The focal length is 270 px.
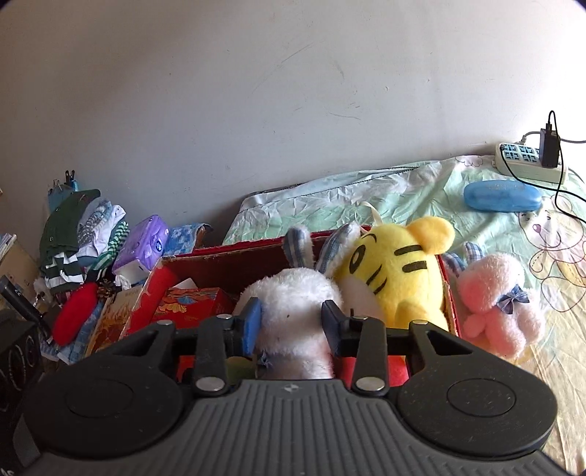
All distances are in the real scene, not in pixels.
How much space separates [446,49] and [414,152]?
0.235 meters

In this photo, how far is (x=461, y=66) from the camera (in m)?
0.368

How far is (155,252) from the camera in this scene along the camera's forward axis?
55.4 cm

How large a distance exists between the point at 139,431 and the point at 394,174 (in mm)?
546

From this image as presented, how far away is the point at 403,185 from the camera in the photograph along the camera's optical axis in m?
0.476

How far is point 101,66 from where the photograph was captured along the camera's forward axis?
445 millimetres

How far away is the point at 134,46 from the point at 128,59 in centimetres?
3.6

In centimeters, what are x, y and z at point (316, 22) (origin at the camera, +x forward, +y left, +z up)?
(37.3, -4.3, 38.2)

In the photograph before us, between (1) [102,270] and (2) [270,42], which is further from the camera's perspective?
(1) [102,270]

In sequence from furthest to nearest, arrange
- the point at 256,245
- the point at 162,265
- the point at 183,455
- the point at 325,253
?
the point at 162,265
the point at 256,245
the point at 325,253
the point at 183,455

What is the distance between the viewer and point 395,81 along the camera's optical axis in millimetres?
424

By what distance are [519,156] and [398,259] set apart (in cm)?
47.5

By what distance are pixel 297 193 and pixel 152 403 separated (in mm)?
531

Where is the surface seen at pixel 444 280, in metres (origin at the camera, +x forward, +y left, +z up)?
(0.170, -0.108, -0.031)

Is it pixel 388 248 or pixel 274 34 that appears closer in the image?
pixel 388 248

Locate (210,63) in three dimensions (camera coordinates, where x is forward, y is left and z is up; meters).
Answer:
(0.449, 0.164, 0.347)

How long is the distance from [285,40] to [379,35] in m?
0.170

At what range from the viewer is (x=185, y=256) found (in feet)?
0.964

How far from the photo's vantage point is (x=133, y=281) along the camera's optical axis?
519mm

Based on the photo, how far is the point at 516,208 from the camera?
1.087 feet

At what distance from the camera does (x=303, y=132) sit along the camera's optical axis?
529 mm

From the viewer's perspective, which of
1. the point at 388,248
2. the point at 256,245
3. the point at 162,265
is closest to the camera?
the point at 388,248

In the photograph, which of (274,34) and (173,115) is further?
(173,115)
